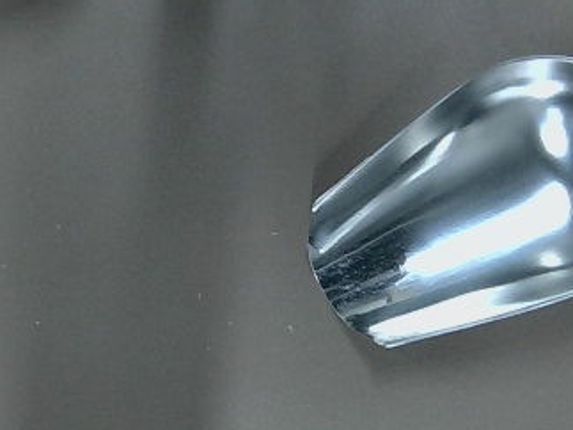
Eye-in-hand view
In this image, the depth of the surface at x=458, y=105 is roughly 34.4 centimetres.
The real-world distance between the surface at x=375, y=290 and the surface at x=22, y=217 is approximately 16.3 centimetres.
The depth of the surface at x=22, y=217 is 37.2 centimetres.
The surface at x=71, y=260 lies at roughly 37.0 centimetres from the camera.
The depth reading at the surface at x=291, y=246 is 37.0 centimetres.
